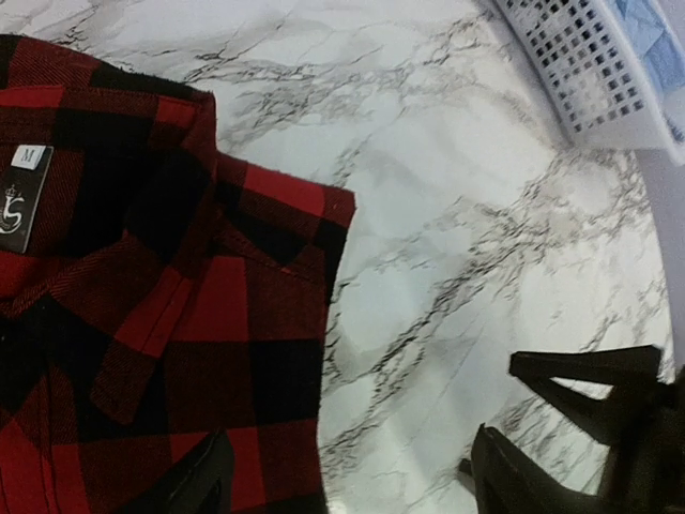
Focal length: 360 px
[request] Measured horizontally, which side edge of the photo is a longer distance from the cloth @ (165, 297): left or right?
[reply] right
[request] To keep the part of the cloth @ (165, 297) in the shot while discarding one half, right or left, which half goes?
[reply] right
